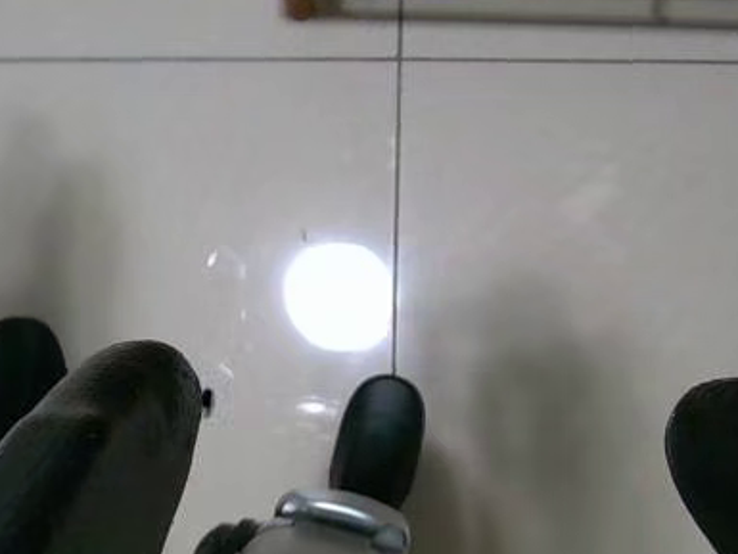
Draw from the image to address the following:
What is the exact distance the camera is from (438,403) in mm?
644

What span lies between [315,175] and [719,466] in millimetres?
590

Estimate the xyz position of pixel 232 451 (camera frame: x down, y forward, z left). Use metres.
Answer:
(0.149, 0.660, 0.116)

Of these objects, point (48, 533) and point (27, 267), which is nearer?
point (48, 533)

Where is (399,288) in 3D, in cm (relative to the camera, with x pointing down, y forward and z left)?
(1.0, 65.0, -2.6)

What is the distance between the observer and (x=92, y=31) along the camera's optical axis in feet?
2.221

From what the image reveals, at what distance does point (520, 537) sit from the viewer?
0.628 m

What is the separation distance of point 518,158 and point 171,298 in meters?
0.313

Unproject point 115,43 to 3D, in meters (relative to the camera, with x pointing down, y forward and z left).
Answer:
(-0.197, 0.676, 0.213)

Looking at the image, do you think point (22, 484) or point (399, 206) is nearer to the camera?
point (22, 484)

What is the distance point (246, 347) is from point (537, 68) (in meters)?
0.336

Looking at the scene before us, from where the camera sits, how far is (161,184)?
26.43 inches

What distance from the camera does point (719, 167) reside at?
25.13 inches

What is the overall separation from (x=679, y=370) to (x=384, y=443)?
252mm

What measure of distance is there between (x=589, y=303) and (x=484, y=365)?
0.327 ft

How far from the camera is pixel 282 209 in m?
0.664

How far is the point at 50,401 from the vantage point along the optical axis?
7.8 centimetres

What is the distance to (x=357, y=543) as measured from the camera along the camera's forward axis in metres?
0.297

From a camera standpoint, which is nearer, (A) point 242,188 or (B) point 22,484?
(B) point 22,484

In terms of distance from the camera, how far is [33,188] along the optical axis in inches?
26.33

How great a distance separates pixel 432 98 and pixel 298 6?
0.134 metres
